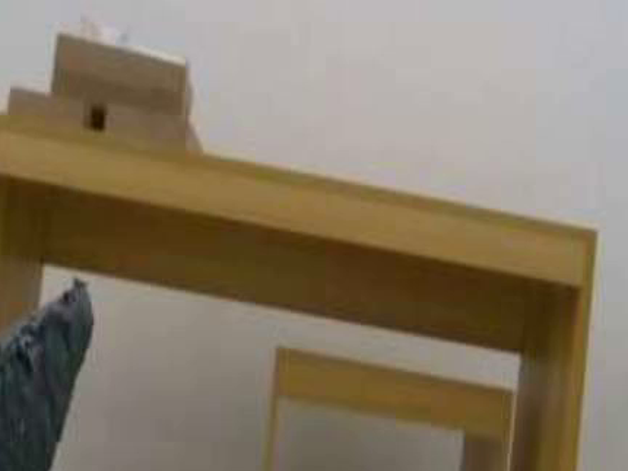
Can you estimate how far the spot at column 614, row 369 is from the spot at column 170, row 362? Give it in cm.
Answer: about 138cm
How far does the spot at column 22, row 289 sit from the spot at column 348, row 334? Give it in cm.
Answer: about 95cm
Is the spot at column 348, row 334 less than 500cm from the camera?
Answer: yes
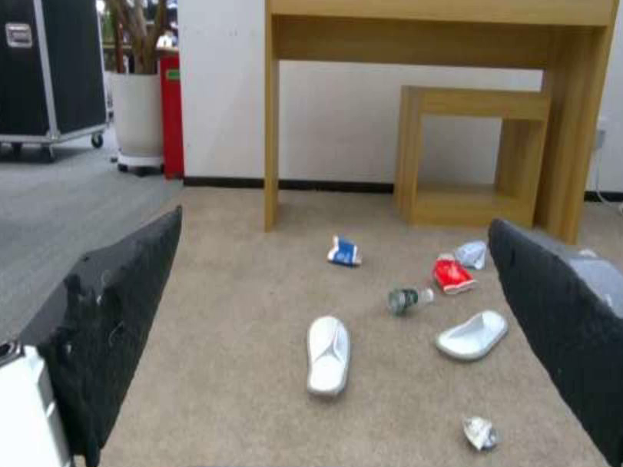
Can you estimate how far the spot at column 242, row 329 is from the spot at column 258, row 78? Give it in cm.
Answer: about 136cm
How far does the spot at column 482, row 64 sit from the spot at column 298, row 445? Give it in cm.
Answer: about 167cm
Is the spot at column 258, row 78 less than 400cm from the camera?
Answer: yes
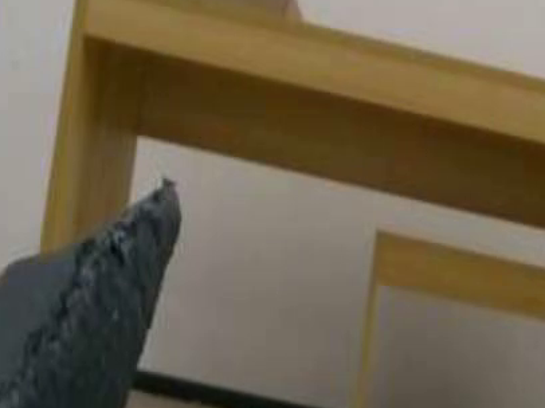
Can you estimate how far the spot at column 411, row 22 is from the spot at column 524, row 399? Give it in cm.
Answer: about 92cm
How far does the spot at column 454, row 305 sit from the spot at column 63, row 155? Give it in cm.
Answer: about 111cm
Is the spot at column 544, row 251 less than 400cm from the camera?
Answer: yes
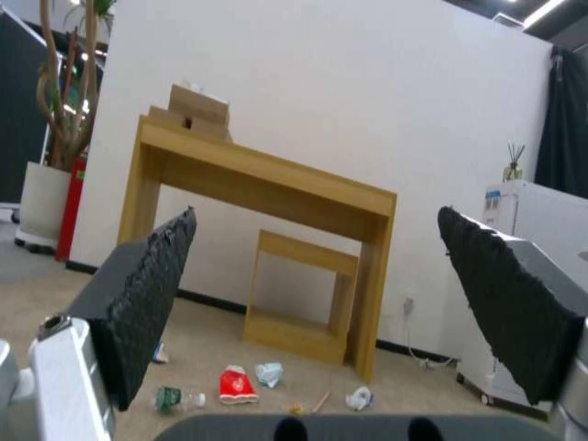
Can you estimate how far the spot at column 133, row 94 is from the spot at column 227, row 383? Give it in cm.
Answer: about 169cm
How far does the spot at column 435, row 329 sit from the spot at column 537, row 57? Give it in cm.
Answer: about 186cm
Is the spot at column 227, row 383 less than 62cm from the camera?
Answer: no
